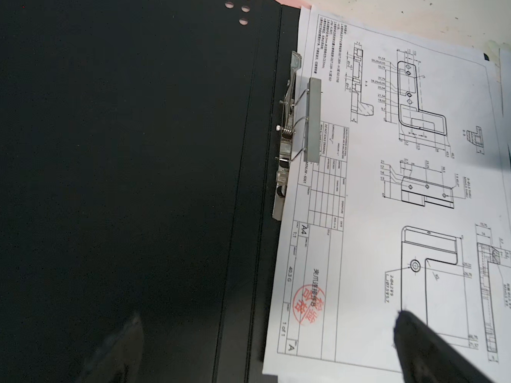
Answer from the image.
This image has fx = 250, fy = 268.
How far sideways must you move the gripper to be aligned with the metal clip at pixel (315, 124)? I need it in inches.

1.6 in right.

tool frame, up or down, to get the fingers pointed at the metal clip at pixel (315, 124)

Up.

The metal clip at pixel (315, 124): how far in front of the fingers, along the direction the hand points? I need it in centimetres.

12.9 cm.

